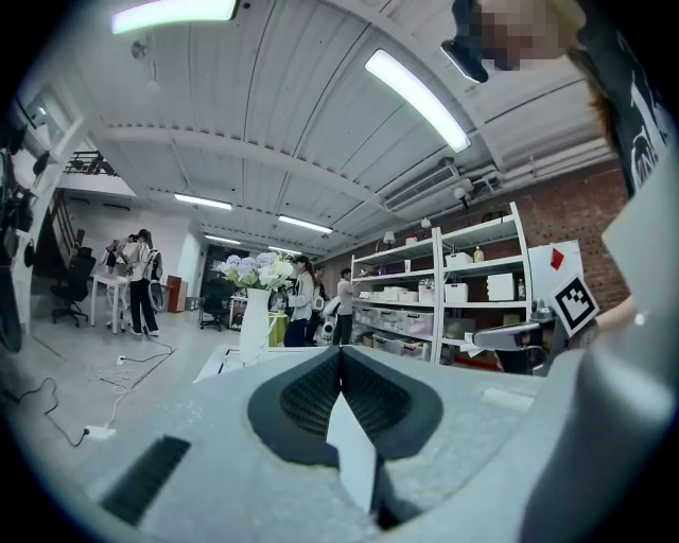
How far is the point at (x=361, y=275) from me, looking through this camera, in m? A rough figure will do.
3.4 meters
Which one is more distant from the lens: the point at (x=332, y=156) or the point at (x=316, y=225)?
the point at (x=316, y=225)
Work out how much farther the point at (x=275, y=227) lies from the camera than the point at (x=363, y=161) does. Give it in m. A rough figure will do.
2.4 meters
Please report the distance between the lens and the point at (x=262, y=222). Give it in m. A rough figure will do.
4.2 meters
Depth of the point at (x=451, y=224) from the viewer, in m? A rough figure will do.
2.4 meters
Calculate the distance from the point at (x=451, y=224) to the point at (x=275, y=227). Give it in m. A rough figure will do.
4.4 meters
How long would a straight line from the point at (x=361, y=275) to the point at (x=363, y=161) be, in m? A rough figure will do.
2.2 meters
